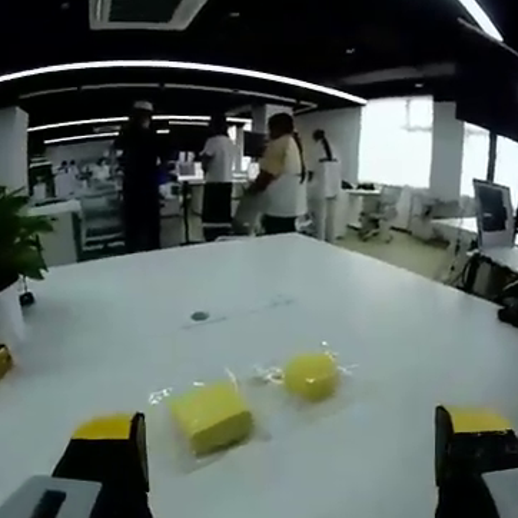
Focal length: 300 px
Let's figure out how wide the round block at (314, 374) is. approx. 83 mm
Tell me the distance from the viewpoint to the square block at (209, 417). approx. 317 mm
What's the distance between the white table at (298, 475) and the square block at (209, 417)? approx. 123 mm
